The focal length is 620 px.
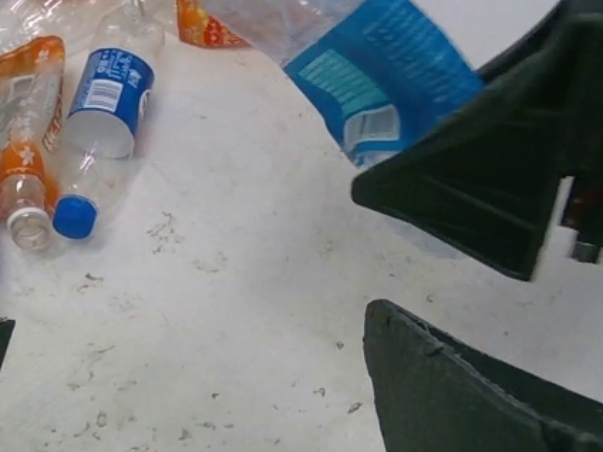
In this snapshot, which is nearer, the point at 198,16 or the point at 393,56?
the point at 393,56

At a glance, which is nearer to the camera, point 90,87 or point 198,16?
point 90,87

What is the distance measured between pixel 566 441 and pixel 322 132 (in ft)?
1.607

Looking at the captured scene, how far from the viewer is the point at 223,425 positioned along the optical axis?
395 millimetres

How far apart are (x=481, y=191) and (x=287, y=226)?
0.856ft

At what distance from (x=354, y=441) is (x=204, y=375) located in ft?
0.349

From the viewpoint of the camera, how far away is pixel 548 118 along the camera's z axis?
21.2cm

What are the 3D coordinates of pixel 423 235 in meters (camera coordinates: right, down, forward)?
(0.092, 0.007, 0.498)

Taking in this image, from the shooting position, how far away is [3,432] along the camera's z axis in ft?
1.223

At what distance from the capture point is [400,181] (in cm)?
25.9

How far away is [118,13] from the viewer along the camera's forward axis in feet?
1.882

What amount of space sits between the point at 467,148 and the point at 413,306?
244 mm

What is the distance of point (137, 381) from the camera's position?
0.404 m

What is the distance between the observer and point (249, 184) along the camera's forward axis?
51.0cm

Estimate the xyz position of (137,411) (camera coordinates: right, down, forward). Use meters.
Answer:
(-0.108, 0.123, 0.393)

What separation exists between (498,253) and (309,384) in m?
0.206

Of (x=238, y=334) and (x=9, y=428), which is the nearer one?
(x=9, y=428)

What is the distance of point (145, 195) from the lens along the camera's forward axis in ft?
1.612

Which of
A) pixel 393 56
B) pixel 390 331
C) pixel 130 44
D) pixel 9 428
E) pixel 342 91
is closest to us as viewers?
pixel 390 331

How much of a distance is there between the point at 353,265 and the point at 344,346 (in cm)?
6.7

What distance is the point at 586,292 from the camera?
0.486 m

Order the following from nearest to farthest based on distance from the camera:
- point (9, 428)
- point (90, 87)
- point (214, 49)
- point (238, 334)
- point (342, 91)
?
point (342, 91), point (9, 428), point (238, 334), point (90, 87), point (214, 49)

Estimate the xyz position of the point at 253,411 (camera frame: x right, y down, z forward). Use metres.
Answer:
(-0.032, 0.122, 0.404)
